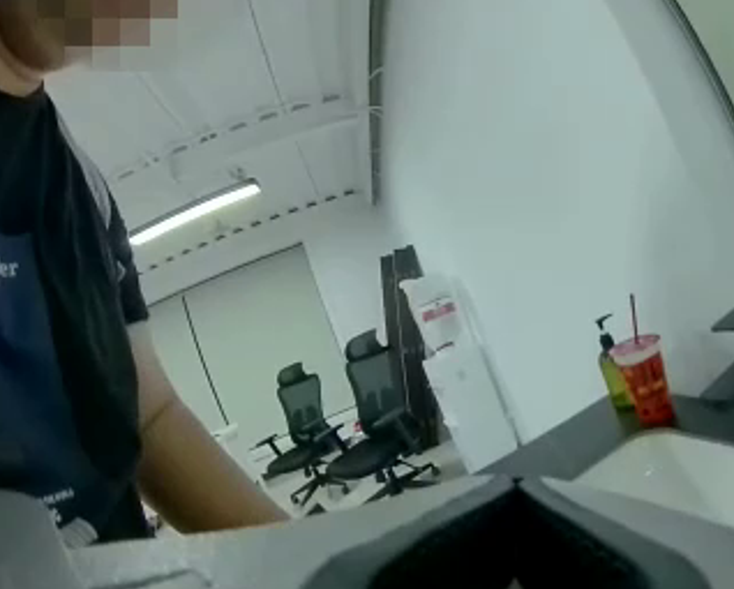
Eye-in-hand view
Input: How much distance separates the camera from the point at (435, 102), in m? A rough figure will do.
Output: ~1.37 m
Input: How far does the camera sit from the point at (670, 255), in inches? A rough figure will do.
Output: ~17 in
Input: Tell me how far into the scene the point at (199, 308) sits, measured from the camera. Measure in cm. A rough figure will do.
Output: ~430 cm
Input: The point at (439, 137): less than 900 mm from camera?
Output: No
